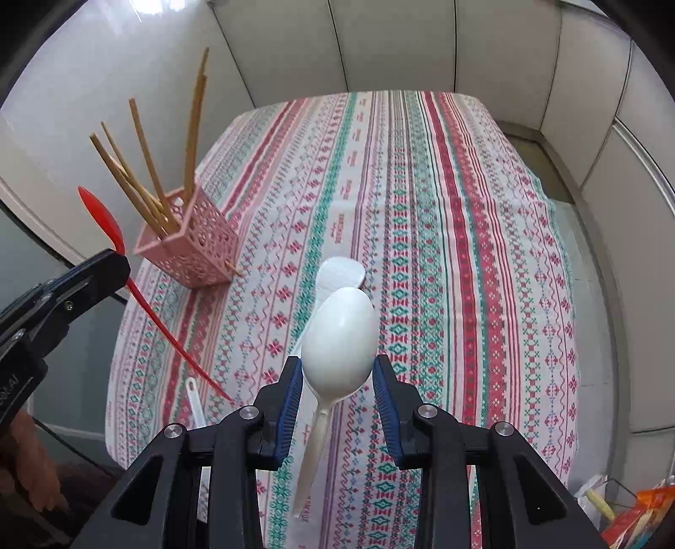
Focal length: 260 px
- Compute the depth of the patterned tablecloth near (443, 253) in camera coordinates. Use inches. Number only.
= 10.1
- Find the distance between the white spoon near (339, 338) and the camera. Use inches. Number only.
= 4.4
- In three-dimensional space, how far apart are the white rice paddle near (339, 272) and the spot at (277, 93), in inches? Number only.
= 38.8
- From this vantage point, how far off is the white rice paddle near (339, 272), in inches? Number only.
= 10.2
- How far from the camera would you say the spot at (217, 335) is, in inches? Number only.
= 10.4
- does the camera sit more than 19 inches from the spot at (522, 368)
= No
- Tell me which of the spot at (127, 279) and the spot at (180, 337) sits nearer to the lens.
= spot at (127, 279)
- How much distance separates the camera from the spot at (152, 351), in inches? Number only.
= 10.6
